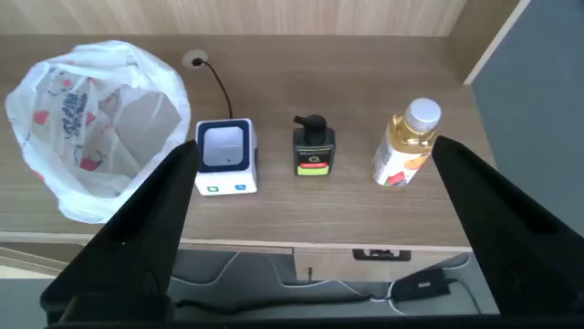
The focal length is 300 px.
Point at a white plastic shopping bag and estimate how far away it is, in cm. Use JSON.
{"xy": [98, 109], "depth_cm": 57.4}
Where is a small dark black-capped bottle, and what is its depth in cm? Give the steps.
Position in the image: (313, 137)
Opposite edges: (293, 145), (335, 145)
Size in the image = 335 − 293 = 42 px
True size ≈ 6.2 cm
Distance = focal length × true size / size in the image = 300 × 6.2 / 42 = 44.3 cm
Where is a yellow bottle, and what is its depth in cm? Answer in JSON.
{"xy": [408, 140], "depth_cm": 38.4}
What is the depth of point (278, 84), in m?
0.62
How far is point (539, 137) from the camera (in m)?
1.41
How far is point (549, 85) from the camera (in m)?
1.53
